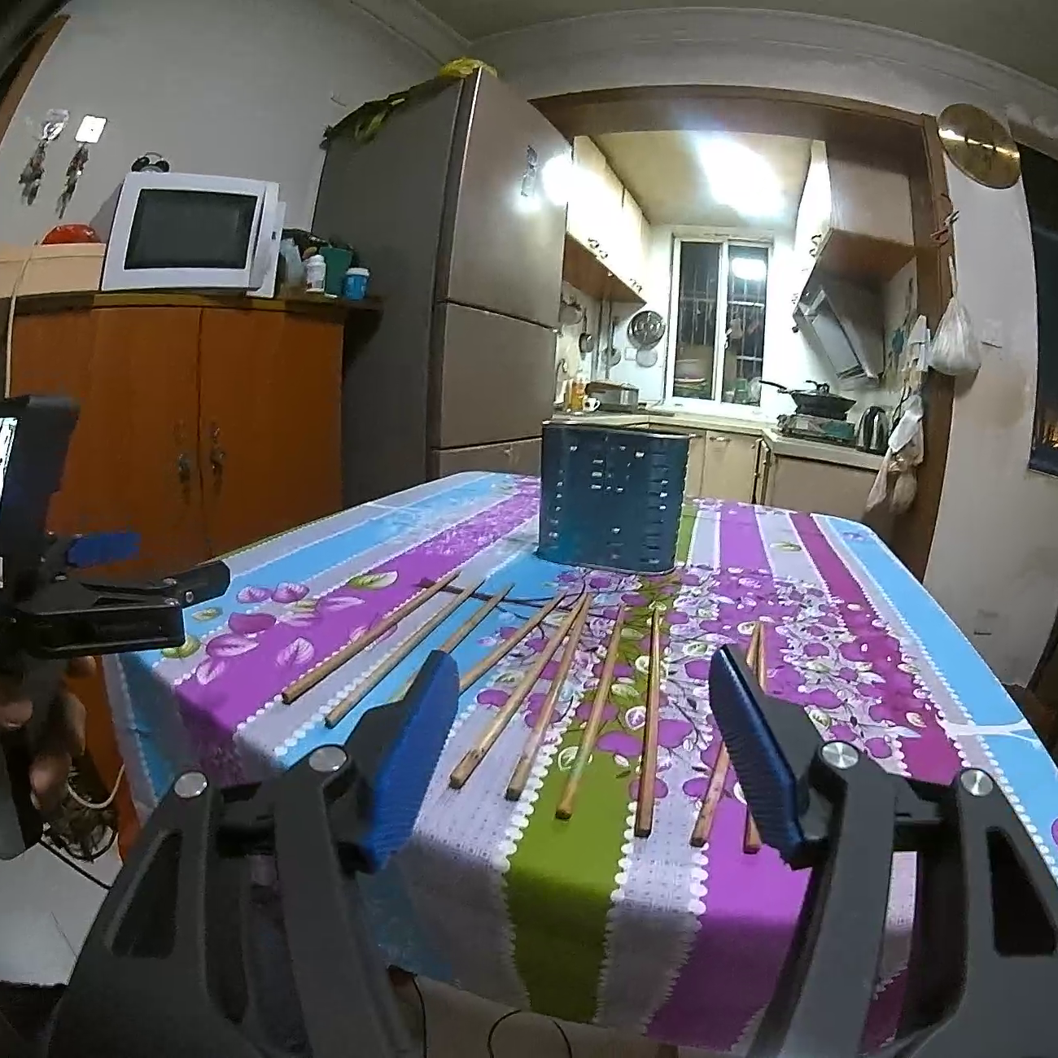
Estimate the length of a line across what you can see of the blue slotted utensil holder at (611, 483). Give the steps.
True span ≈ 14.2 cm
Opposite edges: (541, 490), (681, 506)
Span in the image = sqrt((681 - 541)^2 + (506 - 490)^2) = 141 px
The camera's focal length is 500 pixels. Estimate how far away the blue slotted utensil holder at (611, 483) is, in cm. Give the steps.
Depth = focal length * true span / span in the image = 500 * 14.2 / 141 = 50.4 cm
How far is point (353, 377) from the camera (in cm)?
117.0
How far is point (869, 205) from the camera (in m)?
1.361
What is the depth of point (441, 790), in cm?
20.7
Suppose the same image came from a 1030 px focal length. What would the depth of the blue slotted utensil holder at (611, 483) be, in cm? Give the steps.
Depth = focal length * true span / span in the image = 1030 * 14.2 / 141 = 103.7 cm
